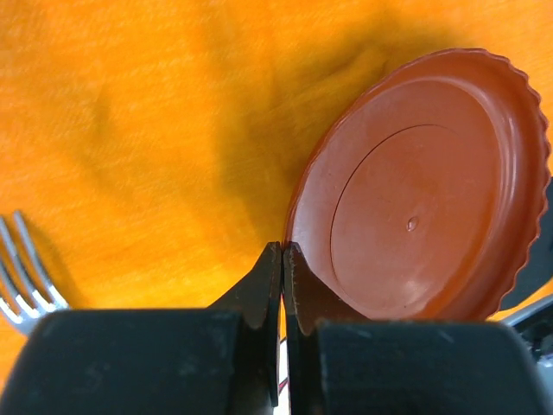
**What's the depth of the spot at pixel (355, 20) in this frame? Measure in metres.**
~0.144 metres

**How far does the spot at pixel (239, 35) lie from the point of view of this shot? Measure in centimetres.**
~13.0 centimetres

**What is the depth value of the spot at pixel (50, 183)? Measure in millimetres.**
~131 millimetres

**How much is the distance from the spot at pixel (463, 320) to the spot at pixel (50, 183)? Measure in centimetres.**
~14.8 centimetres

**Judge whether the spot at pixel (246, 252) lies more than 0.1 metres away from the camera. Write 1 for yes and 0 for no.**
1

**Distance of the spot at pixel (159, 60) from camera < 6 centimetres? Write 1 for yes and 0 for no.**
0

